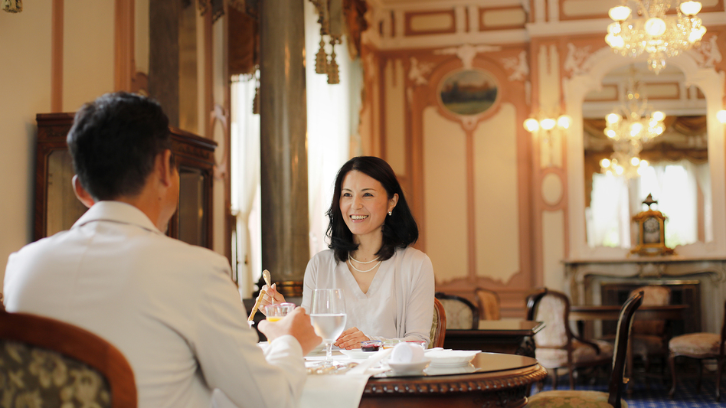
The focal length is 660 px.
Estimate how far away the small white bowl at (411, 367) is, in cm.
142.6
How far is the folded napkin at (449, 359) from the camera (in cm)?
152.2
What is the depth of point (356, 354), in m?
1.672
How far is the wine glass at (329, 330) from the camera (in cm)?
141.7
